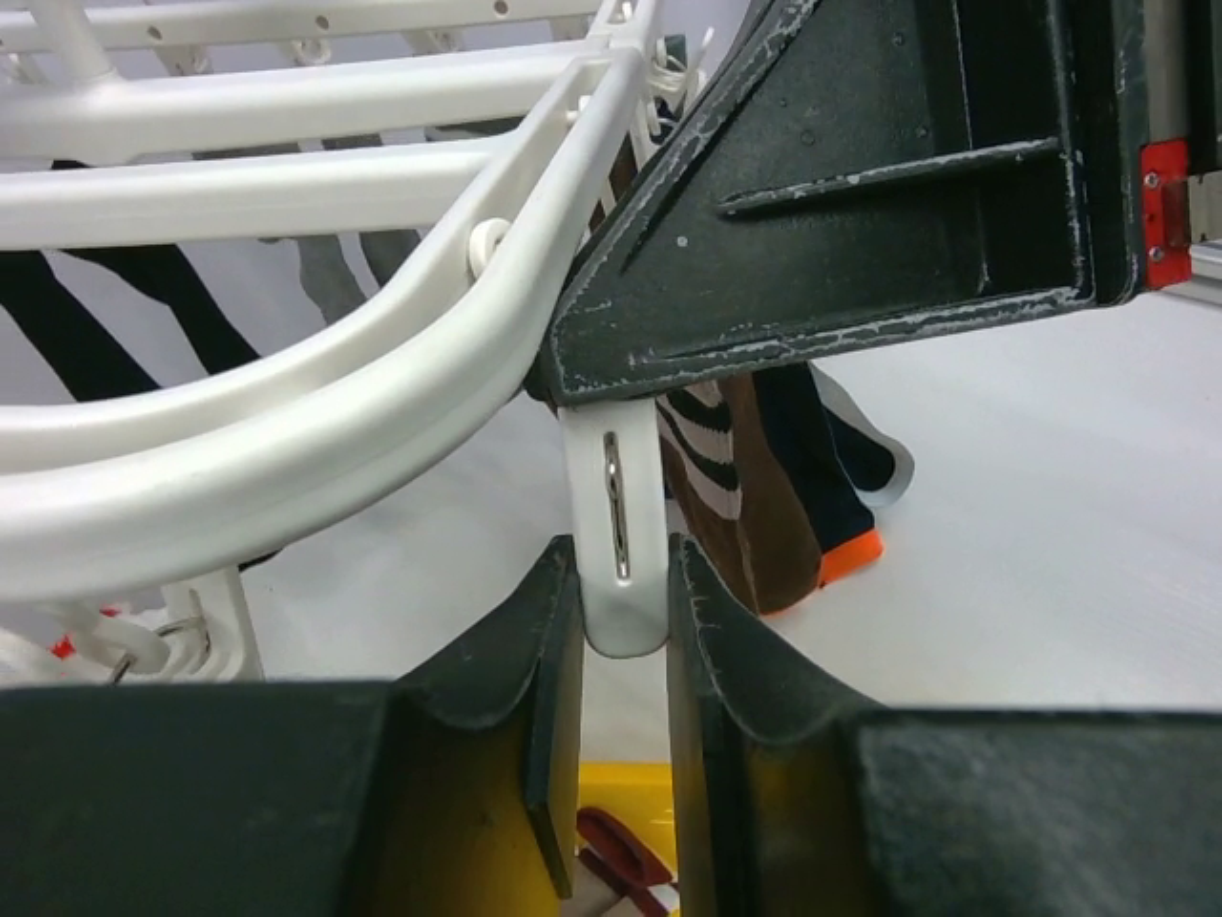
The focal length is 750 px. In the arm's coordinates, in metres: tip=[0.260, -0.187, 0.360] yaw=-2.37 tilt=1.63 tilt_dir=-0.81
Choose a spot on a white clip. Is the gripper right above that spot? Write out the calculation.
White clip: pixel (613, 453)
Where the gripper would land: (625, 555)
Error right in the picture: about 0.007 m
Error up in the picture: about -0.006 m (measured in the arm's xy plane; from this camera angle, the point appears above the landing spot)
Picture right, in the arm's axes = (cos(yaw), sin(yaw)) = (cos(-2.37), sin(-2.37)) = (-0.717, -0.697)
Picture up, in the arm's axes = (-sin(yaw), cos(yaw)) = (0.697, -0.717)
Move = error right * picture right + error up * picture up = 0.007 * (-0.717, -0.697) + (-0.006) * (0.697, -0.717) = (-0.009, -0.001) m
New position = tip + move = (0.260, -0.187) + (-0.009, -0.001) = (0.251, -0.188) m
Length of the move = sqrt((-0.009)^2 + (-0.001)^2) = 0.009 m
Lined up (within 0.02 m)? 0.009 < 0.02, so yes
